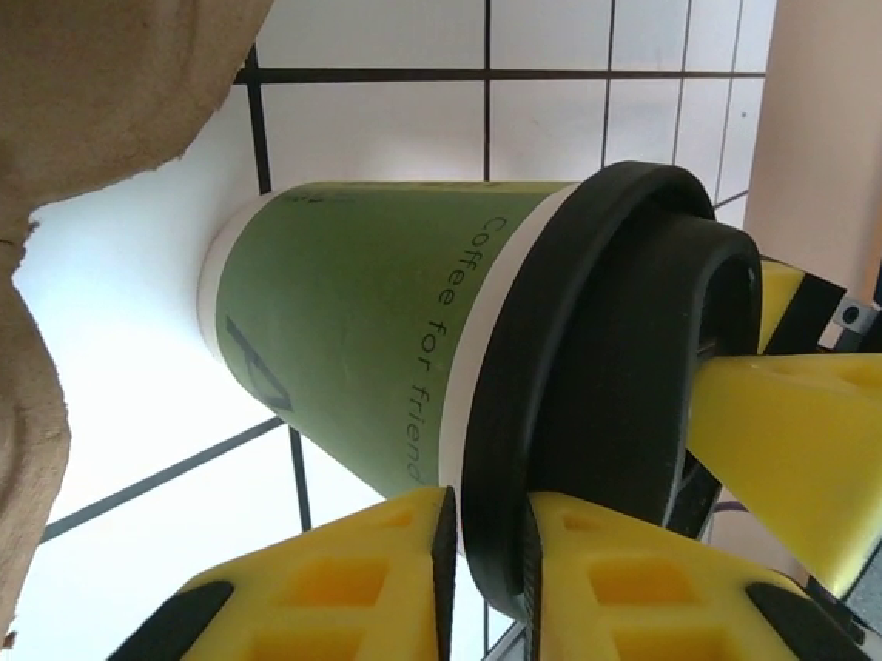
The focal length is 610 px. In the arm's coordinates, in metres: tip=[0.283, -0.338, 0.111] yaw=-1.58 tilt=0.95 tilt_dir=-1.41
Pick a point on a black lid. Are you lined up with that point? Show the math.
Black lid: at (606, 384)
Where the gripper would land if lowered straight down: (365, 457)
Error right in the image ≈ 0.010 m
Error up in the image ≈ 0.022 m
Image right, in the arm's axes = (cos(yaw), sin(yaw)) = (cos(-1.58), sin(-1.58)) = (-0.009, -1.000)
Image up, in the arm's axes = (-sin(yaw), cos(yaw)) = (1.000, -0.009)
Move = error right × image right + error up × image up = 0.010 × (-0.009, -1.000) + 0.022 × (1.000, -0.009) = (0.022, -0.010) m
Target = tip + move = (0.283, -0.338) + (0.022, -0.010) = (0.305, -0.348) m
Distance to move = √(0.022² + (-0.010)²) = 0.024 m
Lined up (within 0.02 m)? 0.024 ≥ 0.02, so no
